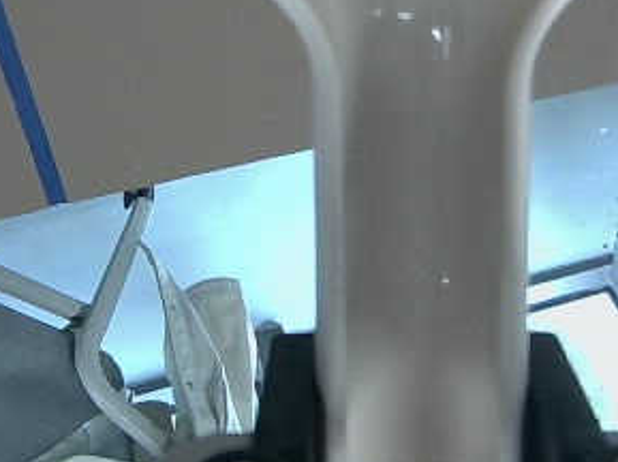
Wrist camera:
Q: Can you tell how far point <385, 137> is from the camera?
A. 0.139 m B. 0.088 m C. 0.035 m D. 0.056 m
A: A. 0.139 m
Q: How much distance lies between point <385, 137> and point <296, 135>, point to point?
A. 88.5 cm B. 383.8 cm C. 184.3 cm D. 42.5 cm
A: D. 42.5 cm
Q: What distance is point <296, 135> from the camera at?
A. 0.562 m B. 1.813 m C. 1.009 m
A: A. 0.562 m
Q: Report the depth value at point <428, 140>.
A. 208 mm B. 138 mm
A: B. 138 mm
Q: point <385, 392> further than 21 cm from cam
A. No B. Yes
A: A. No
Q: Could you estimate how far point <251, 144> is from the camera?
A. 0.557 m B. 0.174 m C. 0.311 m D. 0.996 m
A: A. 0.557 m
